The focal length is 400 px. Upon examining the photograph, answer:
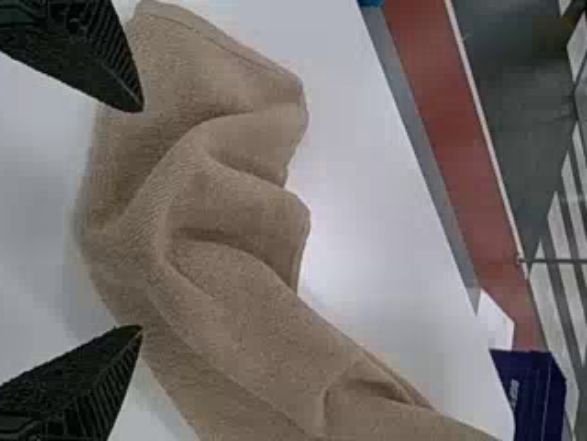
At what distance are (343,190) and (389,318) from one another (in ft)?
0.54

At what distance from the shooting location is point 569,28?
5337 millimetres

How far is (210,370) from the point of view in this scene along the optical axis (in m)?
0.28

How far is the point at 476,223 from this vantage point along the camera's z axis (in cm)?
267.7

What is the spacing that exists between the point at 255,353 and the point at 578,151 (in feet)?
20.91

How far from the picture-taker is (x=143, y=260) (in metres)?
0.25

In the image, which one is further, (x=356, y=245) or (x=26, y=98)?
(x=356, y=245)

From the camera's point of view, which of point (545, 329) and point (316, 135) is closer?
point (316, 135)

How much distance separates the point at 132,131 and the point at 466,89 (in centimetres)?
290.4

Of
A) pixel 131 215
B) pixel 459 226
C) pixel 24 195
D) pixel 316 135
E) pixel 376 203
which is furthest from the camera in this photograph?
pixel 459 226

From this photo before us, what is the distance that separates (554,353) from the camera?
390.8 cm

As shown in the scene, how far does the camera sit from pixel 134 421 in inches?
10.07

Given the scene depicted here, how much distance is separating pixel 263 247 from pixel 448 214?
2.28 m

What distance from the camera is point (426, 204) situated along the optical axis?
0.54 meters

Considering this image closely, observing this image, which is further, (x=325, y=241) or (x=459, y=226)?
(x=459, y=226)

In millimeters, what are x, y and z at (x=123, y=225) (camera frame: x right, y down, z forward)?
(-104, 3, 247)

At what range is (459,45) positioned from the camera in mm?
2666

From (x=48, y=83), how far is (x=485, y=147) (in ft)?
10.20

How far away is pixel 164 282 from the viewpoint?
10.09 inches

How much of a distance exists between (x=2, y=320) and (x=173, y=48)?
0.20 meters

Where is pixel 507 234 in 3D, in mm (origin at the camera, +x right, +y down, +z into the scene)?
(1709, 110, 3109)

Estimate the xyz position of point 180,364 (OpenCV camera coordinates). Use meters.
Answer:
(-0.077, 0.099, 0.275)

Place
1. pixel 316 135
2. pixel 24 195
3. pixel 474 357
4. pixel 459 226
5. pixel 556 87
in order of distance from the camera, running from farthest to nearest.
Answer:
pixel 556 87 → pixel 459 226 → pixel 474 357 → pixel 316 135 → pixel 24 195
